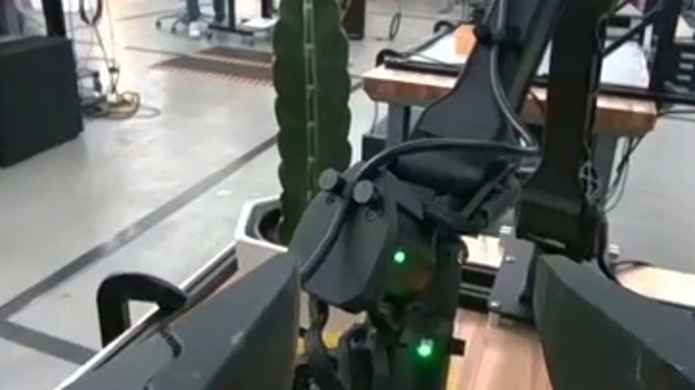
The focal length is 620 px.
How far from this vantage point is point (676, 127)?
4.023 meters

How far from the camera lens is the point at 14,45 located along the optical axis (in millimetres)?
3353

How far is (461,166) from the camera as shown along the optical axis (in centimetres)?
33.9

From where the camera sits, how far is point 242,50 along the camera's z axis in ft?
18.406

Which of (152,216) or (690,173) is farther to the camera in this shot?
(690,173)

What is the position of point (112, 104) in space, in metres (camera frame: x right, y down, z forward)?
(-1.517, -0.587, 4.068)

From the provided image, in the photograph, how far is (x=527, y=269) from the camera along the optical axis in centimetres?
69.9

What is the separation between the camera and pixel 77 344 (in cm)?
196.8

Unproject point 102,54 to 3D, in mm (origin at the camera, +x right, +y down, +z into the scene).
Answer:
(-1649, -949, 4234)

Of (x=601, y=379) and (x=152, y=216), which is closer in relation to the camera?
(x=601, y=379)

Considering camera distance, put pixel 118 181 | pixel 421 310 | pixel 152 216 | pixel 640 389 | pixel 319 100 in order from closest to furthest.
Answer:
1. pixel 640 389
2. pixel 421 310
3. pixel 319 100
4. pixel 152 216
5. pixel 118 181

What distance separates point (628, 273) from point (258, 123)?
3410 mm

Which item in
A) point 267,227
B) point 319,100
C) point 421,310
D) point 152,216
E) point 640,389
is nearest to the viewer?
point 640,389

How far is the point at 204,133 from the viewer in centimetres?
378.8

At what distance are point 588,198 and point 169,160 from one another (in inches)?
119.86

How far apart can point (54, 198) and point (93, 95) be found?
53.35 inches

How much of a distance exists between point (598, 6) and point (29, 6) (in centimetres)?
422.2

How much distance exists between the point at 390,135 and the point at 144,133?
237.1 centimetres

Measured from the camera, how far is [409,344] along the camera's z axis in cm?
33.2

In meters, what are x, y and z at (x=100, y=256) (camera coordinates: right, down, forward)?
(-0.959, 0.238, 2.467)

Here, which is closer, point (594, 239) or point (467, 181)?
point (467, 181)

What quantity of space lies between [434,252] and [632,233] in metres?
2.621

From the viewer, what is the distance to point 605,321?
0.079 metres
